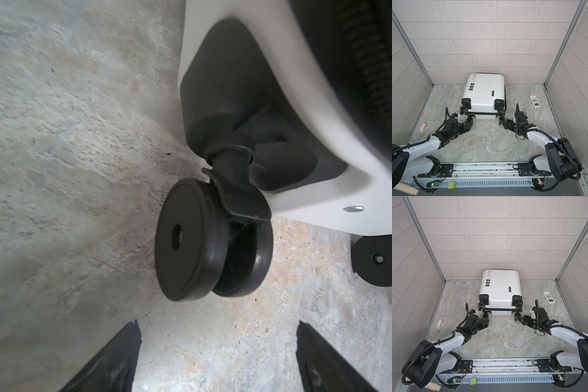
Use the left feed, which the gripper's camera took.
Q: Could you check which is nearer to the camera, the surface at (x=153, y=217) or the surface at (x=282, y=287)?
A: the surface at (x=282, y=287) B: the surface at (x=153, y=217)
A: B
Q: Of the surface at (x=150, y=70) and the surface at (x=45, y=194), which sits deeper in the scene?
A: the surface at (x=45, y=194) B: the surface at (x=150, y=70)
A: B
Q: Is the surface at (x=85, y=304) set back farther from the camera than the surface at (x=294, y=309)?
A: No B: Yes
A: A
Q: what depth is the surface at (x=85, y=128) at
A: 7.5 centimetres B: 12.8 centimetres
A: B
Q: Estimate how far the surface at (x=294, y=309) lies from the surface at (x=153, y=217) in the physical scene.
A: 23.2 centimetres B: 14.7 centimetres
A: B
